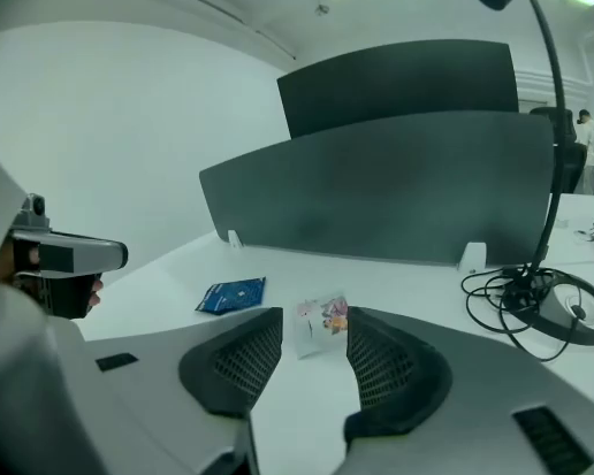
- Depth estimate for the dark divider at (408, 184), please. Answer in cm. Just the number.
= 22.3
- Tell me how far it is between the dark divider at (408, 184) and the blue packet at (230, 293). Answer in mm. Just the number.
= 351
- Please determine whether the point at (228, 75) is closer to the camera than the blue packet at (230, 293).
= Nope.
